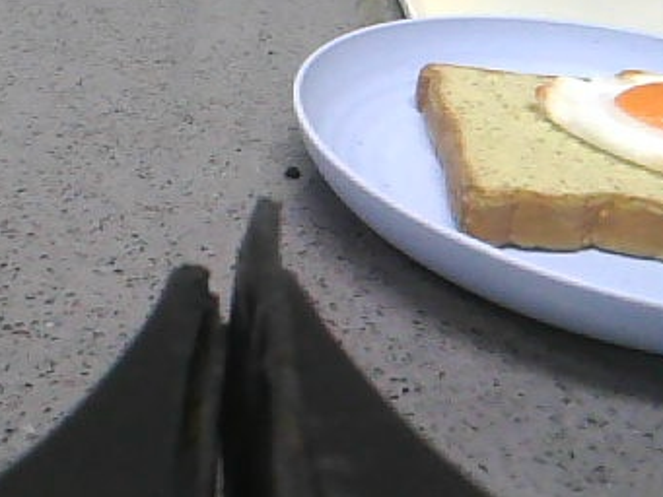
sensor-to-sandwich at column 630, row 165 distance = 0.32 m
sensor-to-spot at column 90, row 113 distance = 0.36 m
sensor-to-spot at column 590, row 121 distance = 0.33 m
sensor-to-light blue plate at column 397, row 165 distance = 0.35 m
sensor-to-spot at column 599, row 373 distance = 0.26 m
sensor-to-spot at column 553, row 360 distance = 0.27 m
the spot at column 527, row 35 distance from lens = 0.43 m
